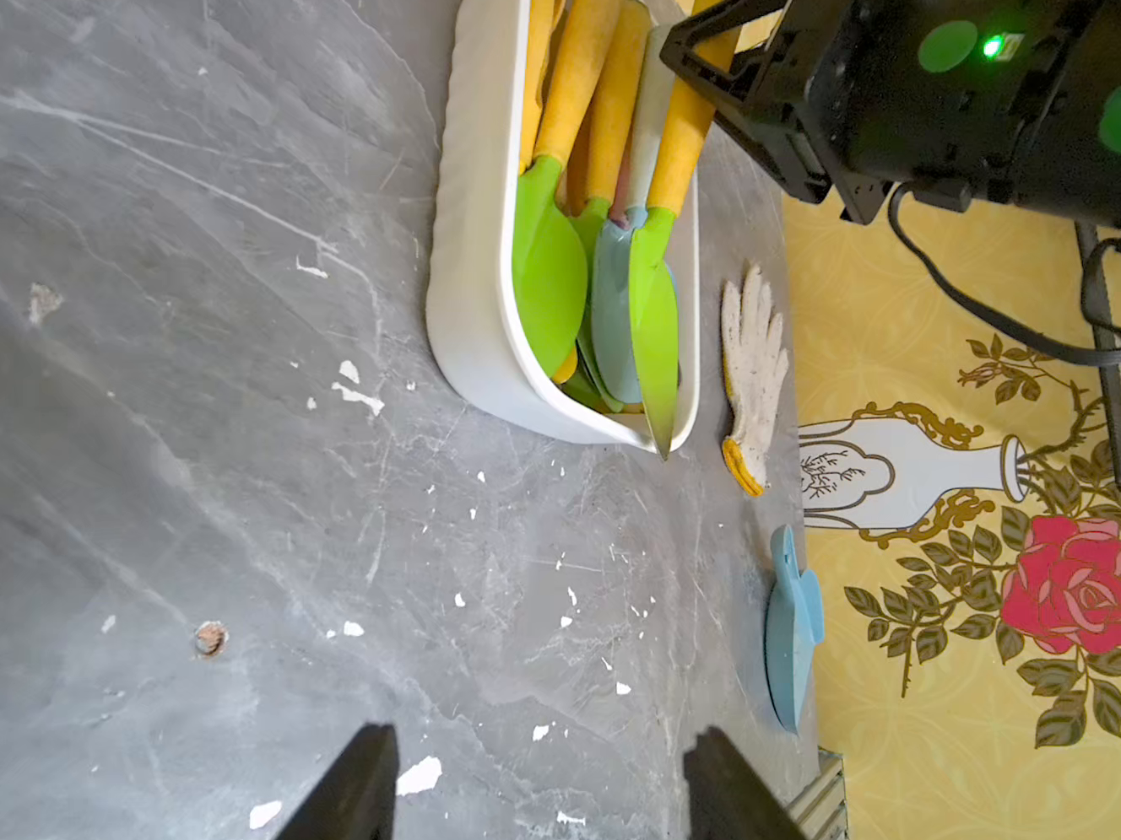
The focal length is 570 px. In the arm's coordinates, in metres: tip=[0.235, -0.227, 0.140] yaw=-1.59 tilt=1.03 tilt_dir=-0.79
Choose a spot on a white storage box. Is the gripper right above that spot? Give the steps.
White storage box: at (471, 298)
Where the gripper would land: (212, 662)
Error right in the picture ~ 0.066 m
Error up in the picture ~ 0.124 m
Picture right, in the arm's axes = (cos(yaw), sin(yaw)) = (cos(-1.59), sin(-1.59)) = (-0.019, -1.000)
Picture up, in the arm's axes = (-sin(yaw), cos(yaw)) = (1.000, -0.019)
Move = error right * picture right + error up * picture up = 0.066 * (-0.019, -1.000) + 0.124 * (1.000, -0.019) = (0.123, -0.068) m
Goal = tip + move = (0.235, -0.227) + (0.123, -0.068) = (0.358, -0.295) m
Distance to move = sqrt(0.123**2 + (-0.068)**2) = 0.141 m
Lined up (within 0.02 m)? 0.141 >= 0.02, so no
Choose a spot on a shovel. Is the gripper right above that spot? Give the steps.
Shovel: at (654, 324)
Where the gripper would land: (212, 662)
Error right in the picture ~ 0.177 m
Error up in the picture ~ 0.142 m
Picture right, in the arm's axes = (cos(yaw), sin(yaw)) = (cos(-1.59), sin(-1.59)) = (-0.019, -1.000)
Picture up, in the arm's axes = (-sin(yaw), cos(yaw)) = (1.000, -0.019)
Move = error right * picture right + error up * picture up = 0.177 * (-0.019, -1.000) + 0.142 * (1.000, -0.019) = (0.139, -0.180) m
Goal = tip + move = (0.235, -0.227) + (0.139, -0.180) = (0.374, -0.407) m
Distance to move = sqrt(0.139**2 + (-0.180)**2) = 0.227 m
Lined up (within 0.02 m)? 0.227 >= 0.02, so no
